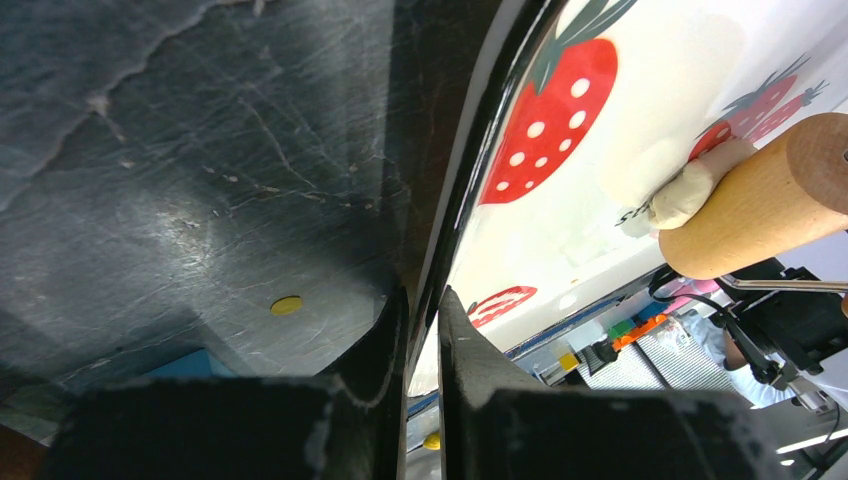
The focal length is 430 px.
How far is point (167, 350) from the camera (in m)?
0.10
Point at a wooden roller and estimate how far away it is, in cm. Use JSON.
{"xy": [775, 207], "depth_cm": 16.2}
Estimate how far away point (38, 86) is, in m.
0.05
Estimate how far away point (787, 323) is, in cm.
42.9
